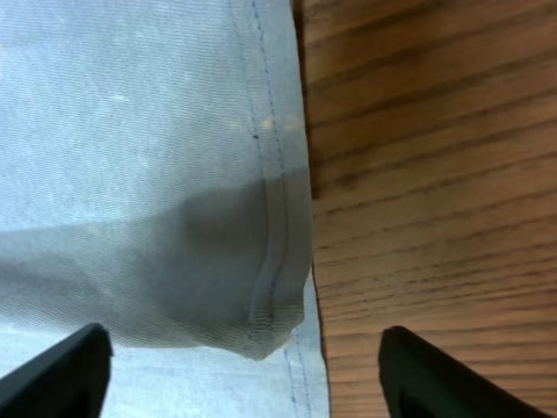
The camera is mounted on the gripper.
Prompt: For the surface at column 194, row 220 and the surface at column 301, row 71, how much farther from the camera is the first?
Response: 2.1 centimeters.

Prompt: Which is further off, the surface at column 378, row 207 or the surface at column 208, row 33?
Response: The surface at column 378, row 207.

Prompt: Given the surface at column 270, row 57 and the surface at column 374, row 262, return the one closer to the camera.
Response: The surface at column 270, row 57.

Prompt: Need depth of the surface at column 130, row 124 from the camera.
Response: 12.1 centimeters.

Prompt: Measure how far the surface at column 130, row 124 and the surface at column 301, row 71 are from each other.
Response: 5.8 centimeters.

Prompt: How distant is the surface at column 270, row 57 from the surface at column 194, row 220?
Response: 6.0 centimeters.

